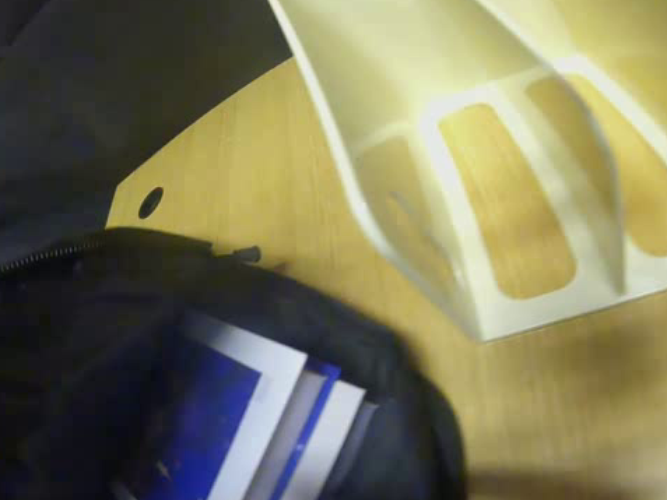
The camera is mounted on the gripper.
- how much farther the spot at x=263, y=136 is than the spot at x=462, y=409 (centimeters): 28.6
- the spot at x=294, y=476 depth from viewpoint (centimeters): 18.9
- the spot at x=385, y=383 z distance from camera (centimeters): 21.5
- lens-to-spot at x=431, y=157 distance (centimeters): 31.0
